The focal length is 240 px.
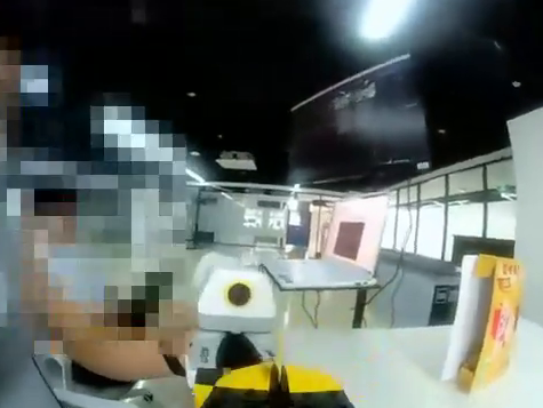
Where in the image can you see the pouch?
[498,322]

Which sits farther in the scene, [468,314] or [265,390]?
[468,314]

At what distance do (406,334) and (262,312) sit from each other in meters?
0.53

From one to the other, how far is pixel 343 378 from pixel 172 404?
0.937 ft

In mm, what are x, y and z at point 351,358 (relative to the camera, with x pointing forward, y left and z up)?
(393, -163, -304)

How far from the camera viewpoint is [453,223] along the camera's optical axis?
3.42 meters

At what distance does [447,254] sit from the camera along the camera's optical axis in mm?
3413

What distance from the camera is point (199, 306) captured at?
195 millimetres

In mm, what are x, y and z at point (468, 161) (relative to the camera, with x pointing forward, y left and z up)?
(3138, -3348, 937)

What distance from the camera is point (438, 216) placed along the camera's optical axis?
12.526 feet

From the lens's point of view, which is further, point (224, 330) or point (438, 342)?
point (438, 342)

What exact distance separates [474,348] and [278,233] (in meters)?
4.56

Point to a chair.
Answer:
(105,406)

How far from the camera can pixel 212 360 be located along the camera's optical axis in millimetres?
162

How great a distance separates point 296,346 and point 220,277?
1.148 ft

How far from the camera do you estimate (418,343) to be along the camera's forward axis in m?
0.44

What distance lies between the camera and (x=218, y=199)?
484.7 centimetres

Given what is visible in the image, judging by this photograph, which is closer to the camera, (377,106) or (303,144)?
(377,106)

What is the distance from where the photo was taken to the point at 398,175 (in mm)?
566
